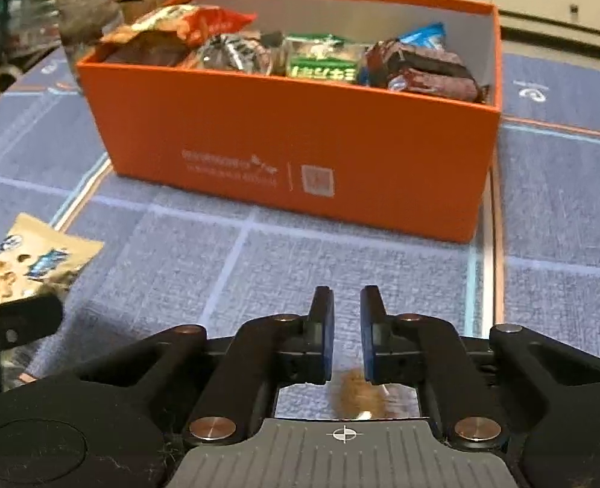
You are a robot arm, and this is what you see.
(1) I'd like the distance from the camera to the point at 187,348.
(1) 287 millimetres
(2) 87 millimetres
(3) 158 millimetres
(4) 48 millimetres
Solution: 2
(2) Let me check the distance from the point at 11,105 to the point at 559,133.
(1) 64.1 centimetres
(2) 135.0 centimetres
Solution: 1
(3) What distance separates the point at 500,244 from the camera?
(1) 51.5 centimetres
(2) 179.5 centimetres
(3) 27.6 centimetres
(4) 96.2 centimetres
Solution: 3
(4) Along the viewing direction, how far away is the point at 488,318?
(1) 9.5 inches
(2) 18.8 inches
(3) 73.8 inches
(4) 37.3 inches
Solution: 1
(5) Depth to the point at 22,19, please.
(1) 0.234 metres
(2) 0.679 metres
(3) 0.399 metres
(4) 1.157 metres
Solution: 4
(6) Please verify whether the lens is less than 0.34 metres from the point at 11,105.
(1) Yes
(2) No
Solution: 2
